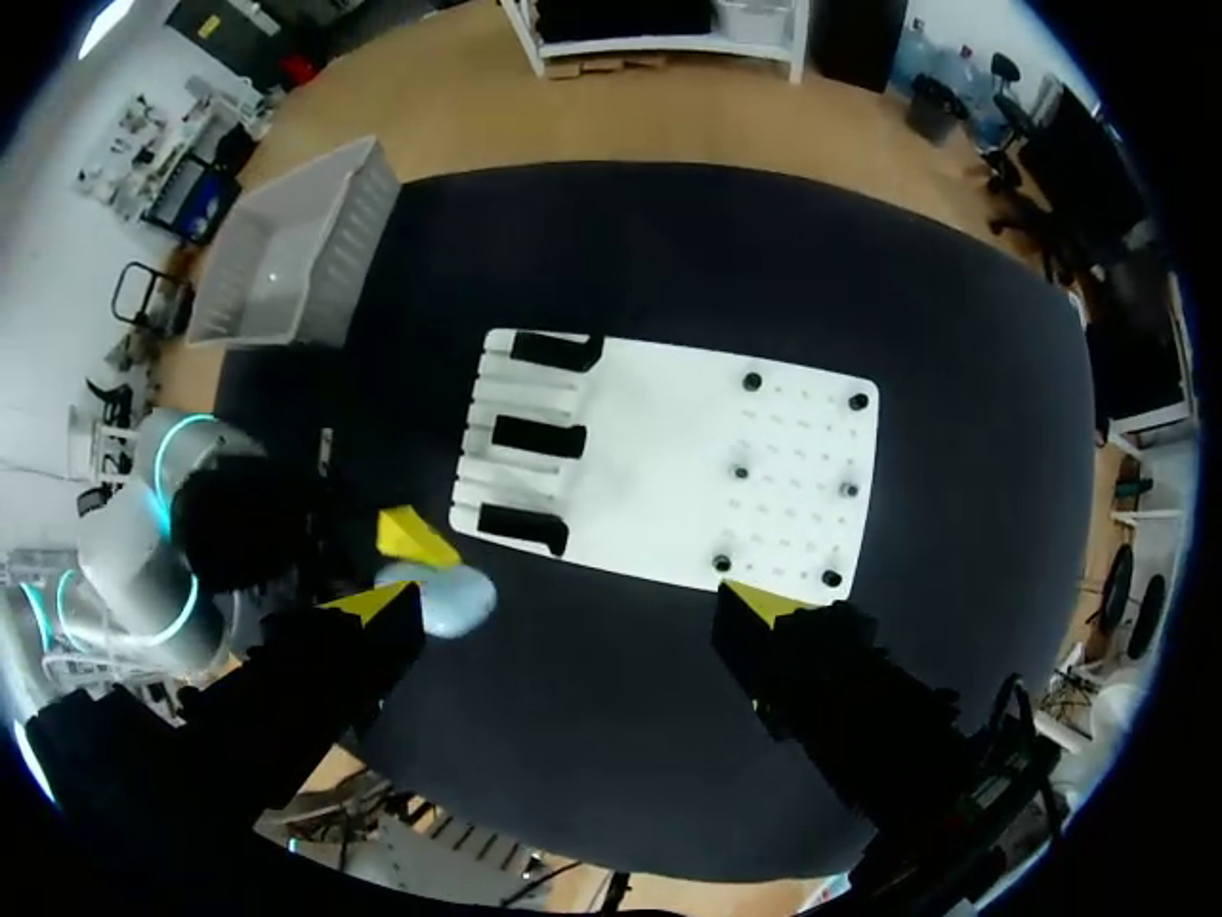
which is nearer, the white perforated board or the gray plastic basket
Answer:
the white perforated board
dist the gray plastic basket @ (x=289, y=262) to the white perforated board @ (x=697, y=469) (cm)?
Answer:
57.4cm
